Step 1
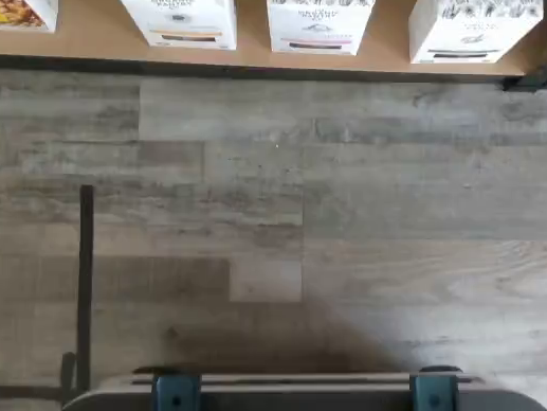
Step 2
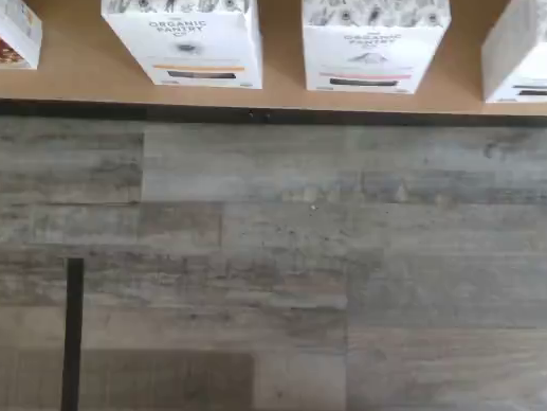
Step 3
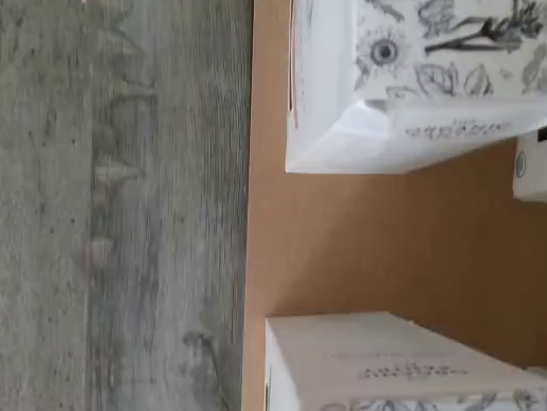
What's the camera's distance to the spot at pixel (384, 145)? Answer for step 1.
Looks like 95.3 cm.
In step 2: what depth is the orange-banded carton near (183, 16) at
Around 53.7 cm.
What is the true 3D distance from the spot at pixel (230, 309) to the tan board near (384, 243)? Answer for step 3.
Close to 11.8 cm.
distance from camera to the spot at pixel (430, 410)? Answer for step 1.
Maybe 55.7 cm.
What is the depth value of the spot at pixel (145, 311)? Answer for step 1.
Somewhere near 94.1 cm.
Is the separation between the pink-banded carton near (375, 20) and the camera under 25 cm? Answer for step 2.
no
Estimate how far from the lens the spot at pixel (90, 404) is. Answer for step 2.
74.2 cm or so.
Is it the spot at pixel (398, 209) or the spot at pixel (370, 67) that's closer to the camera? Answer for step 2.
the spot at pixel (370, 67)
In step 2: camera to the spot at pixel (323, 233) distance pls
75.1 cm from the camera.
